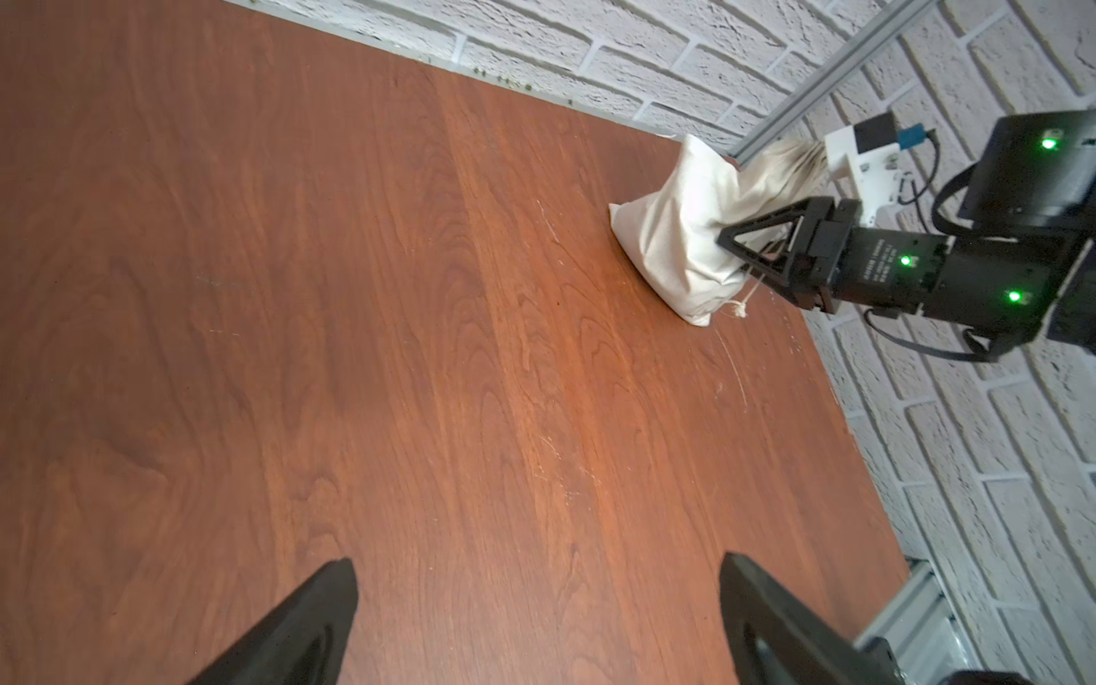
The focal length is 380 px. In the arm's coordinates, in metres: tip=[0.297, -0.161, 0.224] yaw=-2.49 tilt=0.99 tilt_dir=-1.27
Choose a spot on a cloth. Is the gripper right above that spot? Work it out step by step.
Cloth: pixel (668, 226)
Going straight down, the gripper lands at: (397, 552)
Offset right in the picture: about 0.220 m
Offset up in the picture: about 0.290 m
Picture right, in the arm's axes = (cos(yaw), sin(yaw)) = (cos(-2.49), sin(-2.49)) = (-0.795, -0.606)
Picture up, in the arm's axes = (-sin(yaw), cos(yaw)) = (0.606, -0.795)
Move = offset right * picture right + offset up * picture up = 0.220 * (-0.795, -0.606) + 0.290 * (0.606, -0.795) = (0.001, -0.364) m
Target = tip + move = (0.297, -0.161) + (0.001, -0.364) = (0.298, -0.525) m
Length of the move = sqrt(0.001^2 + (-0.364)^2) = 0.364 m
Lined up (within 0.02 m)? 0.364 >= 0.02, so no
